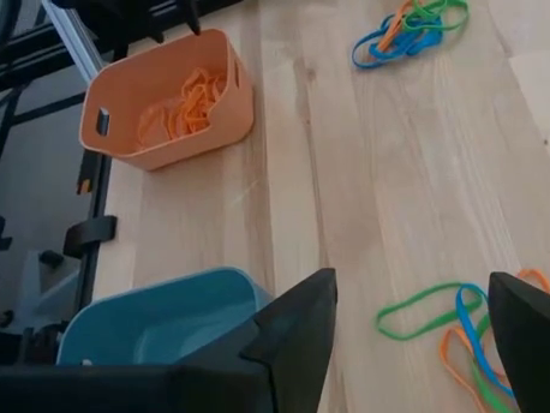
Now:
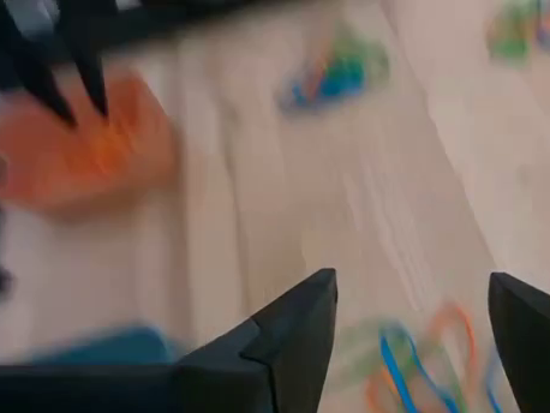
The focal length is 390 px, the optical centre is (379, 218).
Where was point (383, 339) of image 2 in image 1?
[459, 296]
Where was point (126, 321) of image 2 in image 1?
[214, 266]
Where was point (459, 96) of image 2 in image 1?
[546, 49]
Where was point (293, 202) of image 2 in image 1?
[369, 159]
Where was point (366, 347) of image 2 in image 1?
[441, 304]
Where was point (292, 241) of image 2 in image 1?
[367, 198]
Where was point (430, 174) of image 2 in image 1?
[511, 133]
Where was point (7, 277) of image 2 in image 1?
[114, 222]
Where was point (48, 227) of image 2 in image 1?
[145, 178]
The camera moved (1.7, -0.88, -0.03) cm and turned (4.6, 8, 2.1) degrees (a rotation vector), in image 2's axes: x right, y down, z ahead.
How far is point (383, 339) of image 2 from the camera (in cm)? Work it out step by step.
Match in image 1: (459, 296)
Lens distortion: small
Corrected for the turn = (459, 296) rotated by (-4.6, -8, -2.1) degrees = (408, 325)
Disparity in x = 408 - 383 = 25 px
Pixels from centre = 408 - 379 = 29 px
Depth = (focal length · move right - pixels from centre · move ahead) / disparity = (390 · 1.7 - 29 · (-0.03)) / 25 = (663 - (-0.87)) / 25 = 663.87 / 25 = 26.6 cm
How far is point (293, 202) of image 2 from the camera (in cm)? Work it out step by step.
Match in image 1: (369, 159)
Lens distortion: small
Corrected for the turn = (369, 159) rotated by (-4.6, -8, -2.1) degrees = (313, 192)
Disparity in x = 313 - 293 = 20 px
Pixels from centre = 313 - 379 = -66 px
Depth = (focal length · move right - pixels from centre · move ahead) / disparity = (390 · 1.7 - (-66) · (-0.03)) / 20 = (663 - 1.98) / 20 = 661.02 / 20 = 33.1 cm
